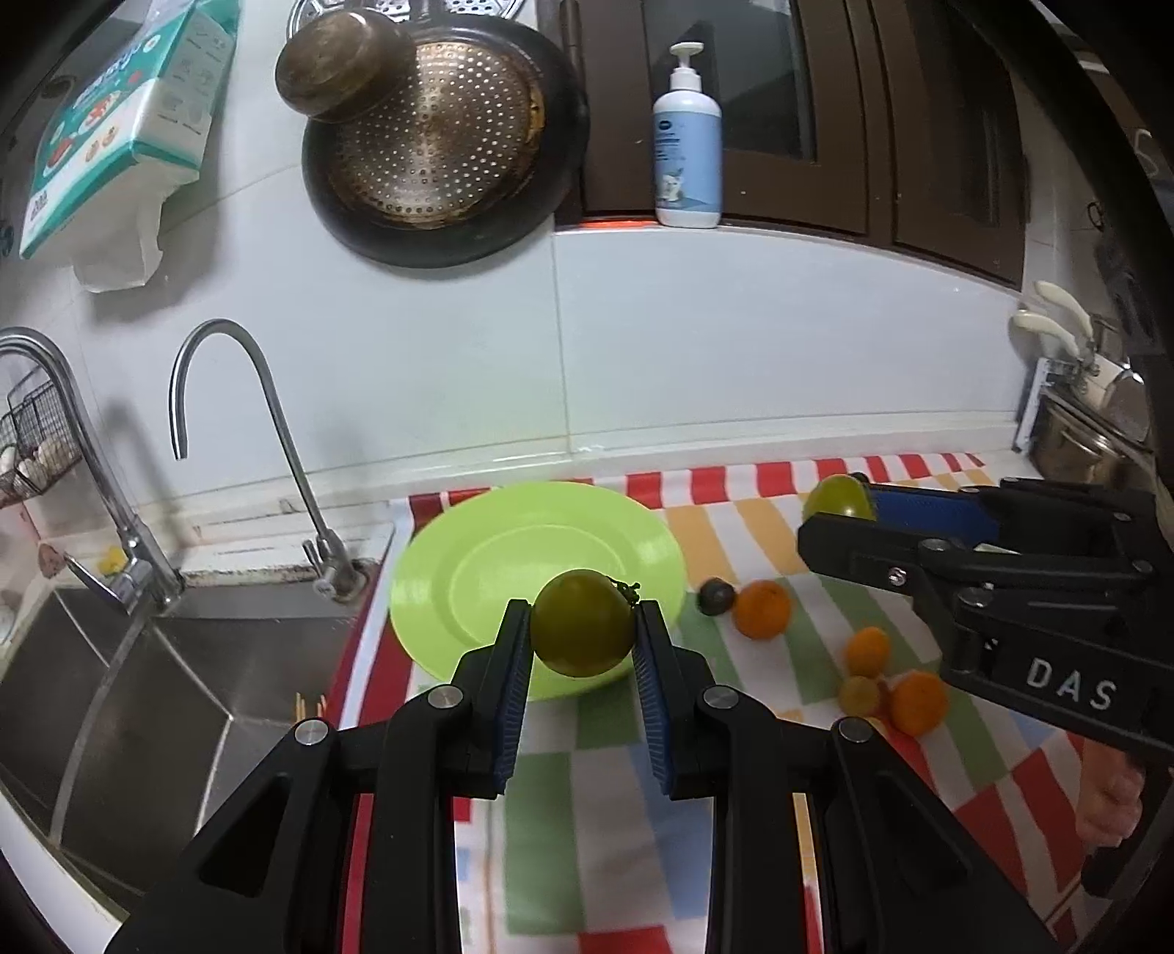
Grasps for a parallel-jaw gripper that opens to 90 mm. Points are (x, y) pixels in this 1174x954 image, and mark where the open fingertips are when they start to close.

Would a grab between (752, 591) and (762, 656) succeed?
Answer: Yes

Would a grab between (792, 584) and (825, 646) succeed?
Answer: No

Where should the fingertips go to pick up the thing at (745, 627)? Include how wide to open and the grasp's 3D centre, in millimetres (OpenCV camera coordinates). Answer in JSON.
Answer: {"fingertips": [[718, 609], [801, 633]], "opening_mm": 62, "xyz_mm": [122, 84, 284]}

